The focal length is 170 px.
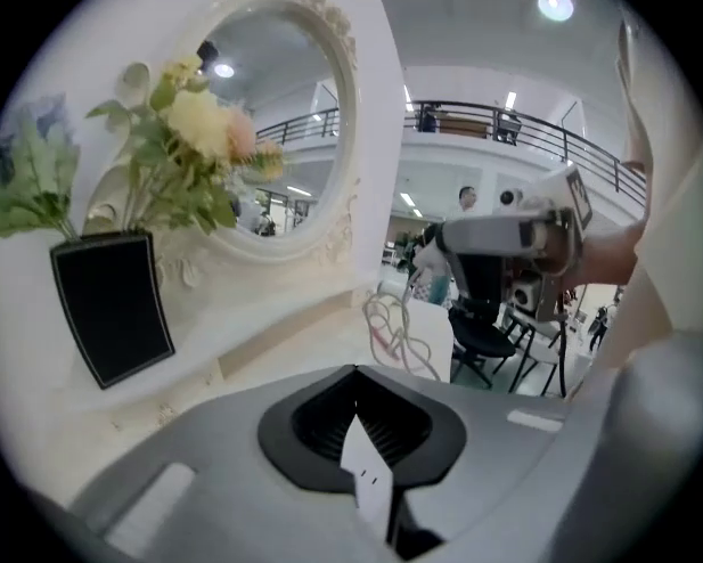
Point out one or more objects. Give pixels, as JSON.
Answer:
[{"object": "white power strip", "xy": [372, 483]}]

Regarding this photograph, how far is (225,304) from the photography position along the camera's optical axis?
25.5 centimetres

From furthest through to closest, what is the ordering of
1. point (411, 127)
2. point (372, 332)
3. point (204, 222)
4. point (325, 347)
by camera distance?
point (411, 127) > point (372, 332) > point (325, 347) > point (204, 222)

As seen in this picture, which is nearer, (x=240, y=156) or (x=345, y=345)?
(x=240, y=156)

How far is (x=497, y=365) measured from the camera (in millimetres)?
1416

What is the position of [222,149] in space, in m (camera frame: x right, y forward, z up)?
(-0.121, 0.115, 0.123)

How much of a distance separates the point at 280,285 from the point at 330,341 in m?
0.174

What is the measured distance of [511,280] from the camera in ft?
0.459

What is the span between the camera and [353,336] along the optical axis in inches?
15.57

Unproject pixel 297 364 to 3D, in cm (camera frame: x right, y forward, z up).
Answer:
(-9.6, 28.3, -14.8)

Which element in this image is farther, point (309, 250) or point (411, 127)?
point (411, 127)

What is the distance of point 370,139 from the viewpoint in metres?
0.550

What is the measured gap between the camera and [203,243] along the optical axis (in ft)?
0.710

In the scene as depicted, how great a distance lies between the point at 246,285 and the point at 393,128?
106.9 centimetres

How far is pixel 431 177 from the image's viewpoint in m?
2.962

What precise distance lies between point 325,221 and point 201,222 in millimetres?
358

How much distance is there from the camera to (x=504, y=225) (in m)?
0.099

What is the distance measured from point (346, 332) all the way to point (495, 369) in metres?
1.908
